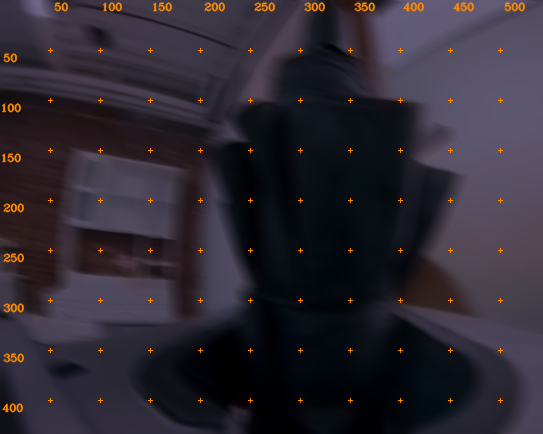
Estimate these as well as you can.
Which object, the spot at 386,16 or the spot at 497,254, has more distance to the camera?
the spot at 386,16
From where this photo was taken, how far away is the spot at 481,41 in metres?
0.375 m
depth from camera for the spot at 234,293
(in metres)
1.382 m
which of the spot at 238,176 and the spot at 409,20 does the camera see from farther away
the spot at 409,20
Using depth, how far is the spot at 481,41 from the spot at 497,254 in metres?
0.726 m
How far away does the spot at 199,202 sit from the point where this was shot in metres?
2.396 m
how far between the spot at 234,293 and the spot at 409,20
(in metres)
1.801 m
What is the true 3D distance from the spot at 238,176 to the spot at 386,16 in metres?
1.378 m
